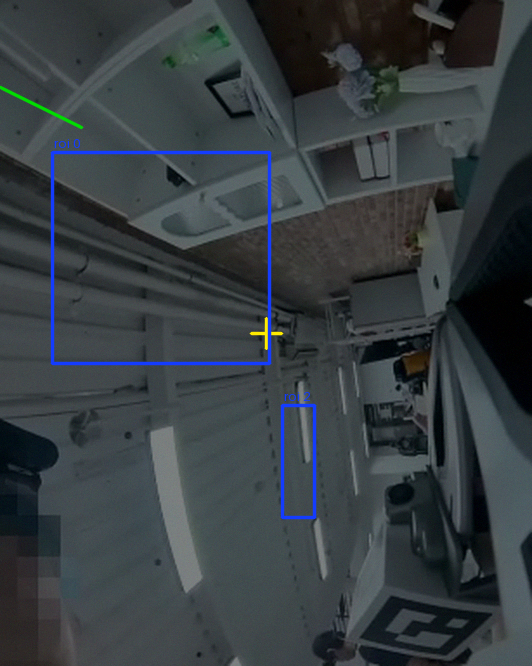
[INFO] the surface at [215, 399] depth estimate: 2.74 m
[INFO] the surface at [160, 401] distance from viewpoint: 1.96 m
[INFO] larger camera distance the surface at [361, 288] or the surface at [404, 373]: the surface at [404, 373]
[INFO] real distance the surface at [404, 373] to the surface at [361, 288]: 1.89 m
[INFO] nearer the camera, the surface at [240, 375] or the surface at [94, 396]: the surface at [94, 396]
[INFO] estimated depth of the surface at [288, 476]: 3.48 m
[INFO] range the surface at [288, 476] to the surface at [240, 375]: 1.61 m
